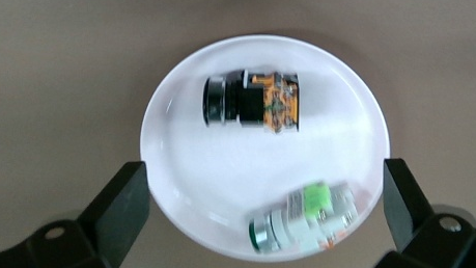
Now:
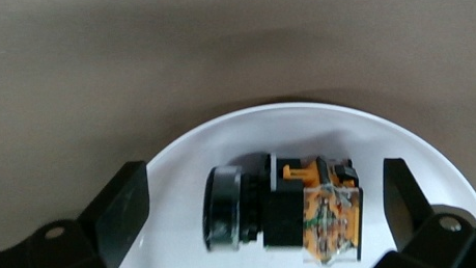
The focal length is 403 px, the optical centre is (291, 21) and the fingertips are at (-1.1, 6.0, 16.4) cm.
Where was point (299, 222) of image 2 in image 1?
[261, 107]
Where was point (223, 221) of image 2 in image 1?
[215, 106]
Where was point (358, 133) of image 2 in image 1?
[301, 56]
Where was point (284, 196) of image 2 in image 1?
[251, 91]
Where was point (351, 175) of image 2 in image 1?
[294, 81]
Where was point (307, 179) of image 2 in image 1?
[267, 83]
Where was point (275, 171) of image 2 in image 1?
[247, 79]
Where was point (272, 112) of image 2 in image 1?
[246, 42]
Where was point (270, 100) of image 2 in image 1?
[245, 35]
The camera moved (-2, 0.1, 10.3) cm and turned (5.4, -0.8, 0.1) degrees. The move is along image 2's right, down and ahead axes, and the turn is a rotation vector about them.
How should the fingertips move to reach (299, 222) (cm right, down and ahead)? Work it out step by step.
In image 1: (261, 107)
Lens distortion: small
Without the rotation = (261, 107) rotated by (-5.4, 0.8, -0.1) degrees = (266, 148)
Parallax in y = 148 - 222 = -74 px
Pixels from centre = 148 - 21 = 127 px
Depth = (focal length × move down - pixels from centre × move ahead) / parallax = (403 × 0.1 - 127 × 10.3) / (-74) = (40.3 - 1308.1) / (-74) = -1267.8 / (-74) = 17.1 cm
Right of the camera = (x - centre x) × depth / focal length = (299 - 291) × 17.1 / 403 = 0.3 cm
Down from the camera = (y - centre y) × depth / focal length = (222 - 21) × 17.1 / 403 = 8.5 cm
From the fingertips = (right, down, depth) - fingertips = (0.3, 8.5, 17.1) - (-1.1, 6.0, 16.4) = (1.4, 2.5, 0.7) cm
Is that point where the fingertips would close? no
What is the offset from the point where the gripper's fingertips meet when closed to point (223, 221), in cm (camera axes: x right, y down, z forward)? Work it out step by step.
In image 1: (215, 106)
Lens distortion: small
Without the rotation = (215, 106) rotated by (-5.4, 0.8, -0.1) degrees = (219, 146)
Parallax in y = 146 - 221 = -75 px
Pixels from centre = 146 - 21 = 125 px
Depth = (focal length × move down - pixels from centre × move ahead) / parallax = (403 × 0.1 - 125 × 10.3) / (-75) = (40.3 - 1287.5) / (-75) = -1247.2 / (-75) = 16.6 cm
Right of the camera = (x - centre x) × depth / focal length = (223 - 291) × 16.6 / 403 = -2.8 cm
Down from the camera = (y - centre y) × depth / focal length = (221 - 21) × 16.6 / 403 = 8.2 cm
From the fingertips = (right, down, depth) - fingertips = (-2.8, 8.2, 16.6) - (-1.1, 6.0, 16.4) = (-1.7, 2.2, 0.2) cm
Is that point where the fingertips would close? no
